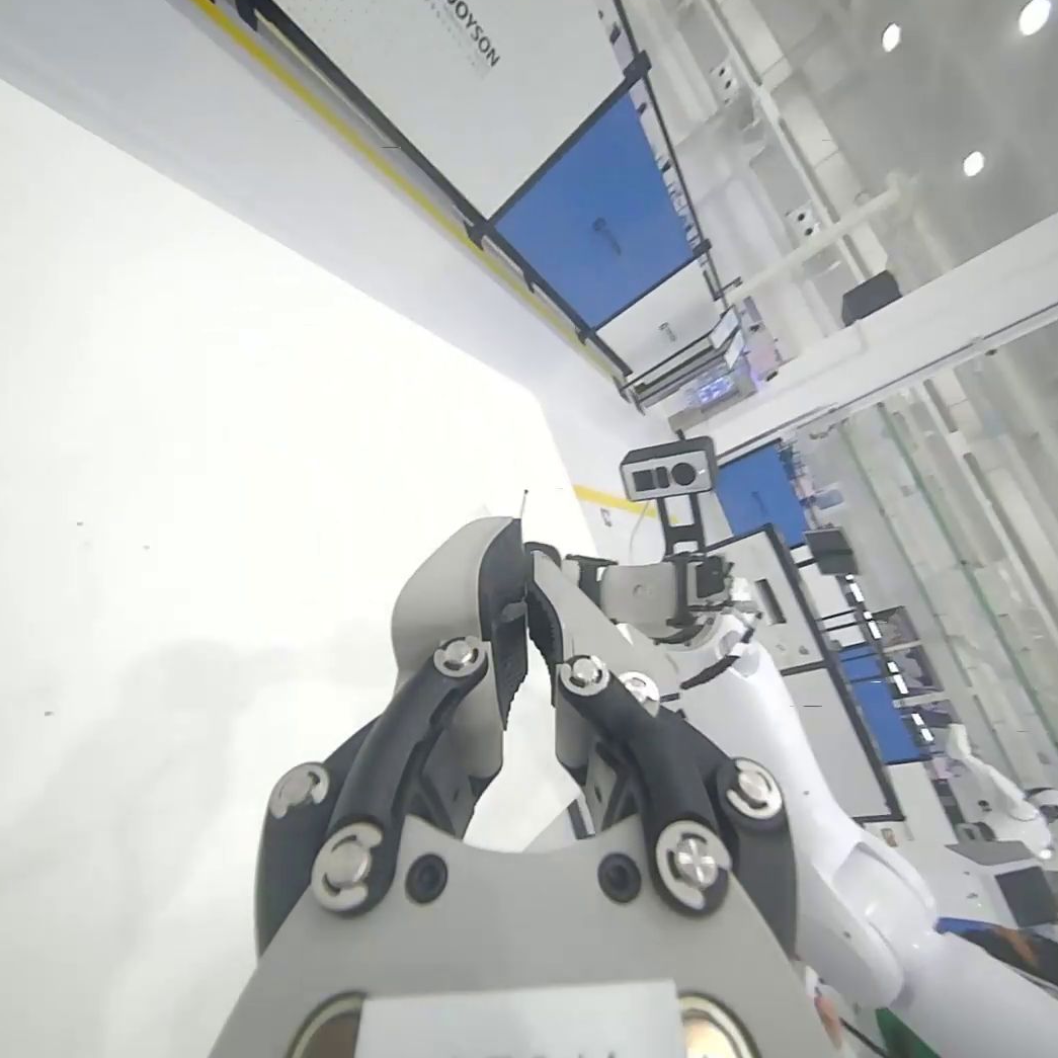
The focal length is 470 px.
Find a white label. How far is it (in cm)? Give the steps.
Location: (599, 1019)
Edges: (361, 1019), (679, 1019)
Span in pixels = 679 − 361 = 318 px
True span ≈ 3.2 cm
Depth = focal length × true span ÷ span in pixels = 470 × 3.2 ÷ 318 = 4.7 cm
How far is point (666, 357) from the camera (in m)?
3.673
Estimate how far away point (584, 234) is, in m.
2.582
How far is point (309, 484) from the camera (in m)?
0.365
